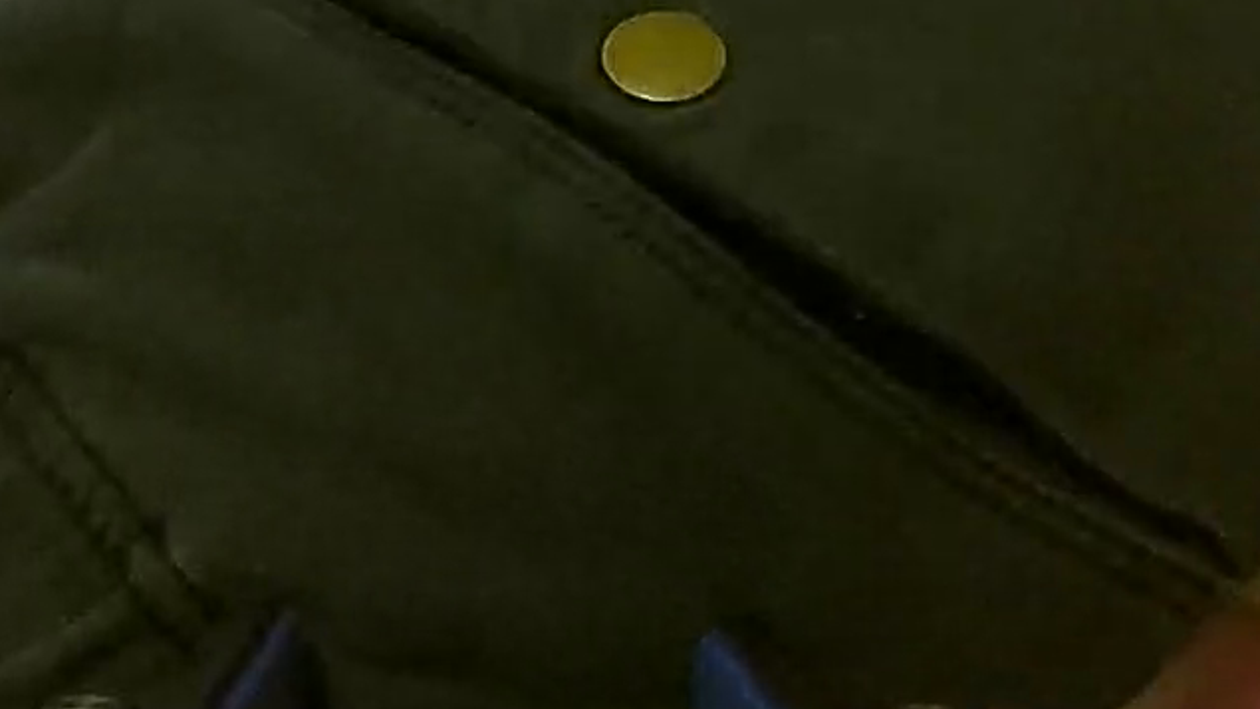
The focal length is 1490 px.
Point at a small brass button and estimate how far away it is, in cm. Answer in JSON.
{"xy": [661, 58], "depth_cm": 17.8}
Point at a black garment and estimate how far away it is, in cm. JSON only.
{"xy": [1189, 66], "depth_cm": 17.2}
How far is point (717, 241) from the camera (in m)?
0.168
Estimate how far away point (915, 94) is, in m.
0.173
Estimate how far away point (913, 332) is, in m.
0.161
